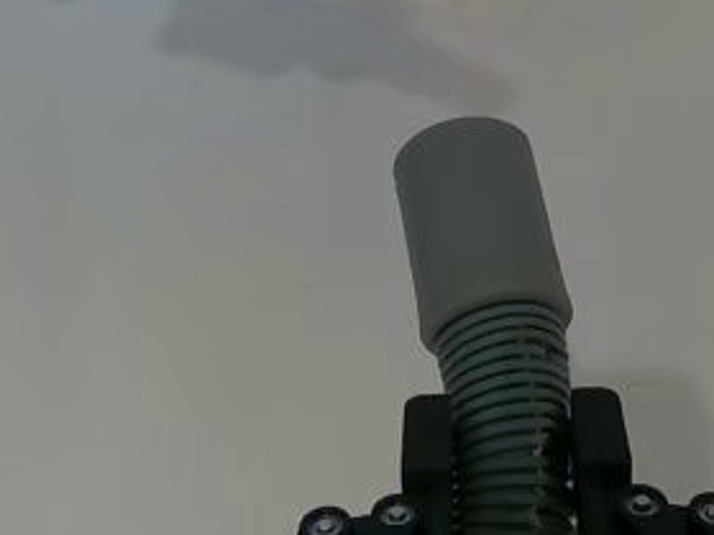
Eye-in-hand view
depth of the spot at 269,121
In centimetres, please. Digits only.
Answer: 38.7
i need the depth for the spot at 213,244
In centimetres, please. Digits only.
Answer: 34.9
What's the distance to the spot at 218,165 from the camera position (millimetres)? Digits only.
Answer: 373
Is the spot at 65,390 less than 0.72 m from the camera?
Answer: Yes.
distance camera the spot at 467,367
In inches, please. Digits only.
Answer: 6.4
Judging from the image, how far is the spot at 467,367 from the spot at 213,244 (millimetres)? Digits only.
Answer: 200
